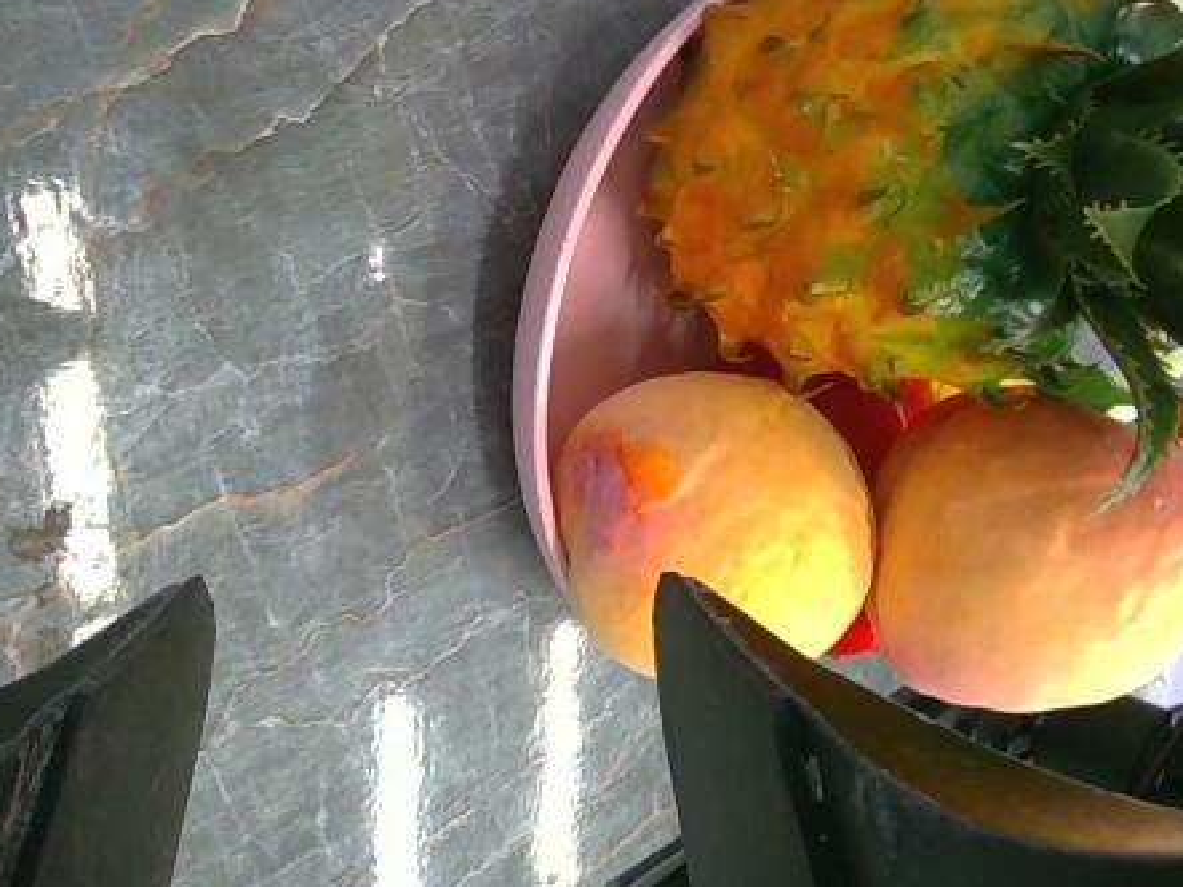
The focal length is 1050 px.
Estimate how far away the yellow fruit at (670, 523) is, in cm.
23.0
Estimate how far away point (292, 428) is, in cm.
22.8
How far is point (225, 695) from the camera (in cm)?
23.7
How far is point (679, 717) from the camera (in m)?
0.134
